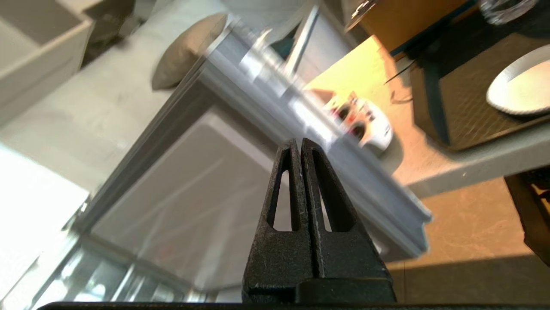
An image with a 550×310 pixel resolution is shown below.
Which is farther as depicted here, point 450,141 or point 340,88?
point 340,88

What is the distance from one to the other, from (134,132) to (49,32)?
0.554 m

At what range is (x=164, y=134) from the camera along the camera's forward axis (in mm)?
314

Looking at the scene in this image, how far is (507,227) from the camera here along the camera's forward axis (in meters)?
1.011

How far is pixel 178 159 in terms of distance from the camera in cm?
33.6

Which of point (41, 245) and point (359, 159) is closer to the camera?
point (359, 159)

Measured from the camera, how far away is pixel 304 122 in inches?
11.41

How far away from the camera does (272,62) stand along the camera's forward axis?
0.279 meters

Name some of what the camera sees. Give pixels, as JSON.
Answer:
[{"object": "open door", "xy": [194, 181]}]

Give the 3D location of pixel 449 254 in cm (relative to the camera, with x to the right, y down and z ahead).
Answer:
(69.9, 39.6, 110.5)

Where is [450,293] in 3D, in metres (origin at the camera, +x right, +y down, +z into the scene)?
(0.649, 0.511, 1.015)

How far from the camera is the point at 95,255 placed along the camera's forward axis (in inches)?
24.41

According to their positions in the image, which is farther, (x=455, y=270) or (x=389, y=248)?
(x=455, y=270)

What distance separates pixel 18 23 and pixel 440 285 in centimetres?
209.3

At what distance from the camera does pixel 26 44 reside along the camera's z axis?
1.254 metres

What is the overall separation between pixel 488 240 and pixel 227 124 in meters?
1.191

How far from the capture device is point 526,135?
32.4 cm

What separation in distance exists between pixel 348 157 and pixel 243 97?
0.463ft
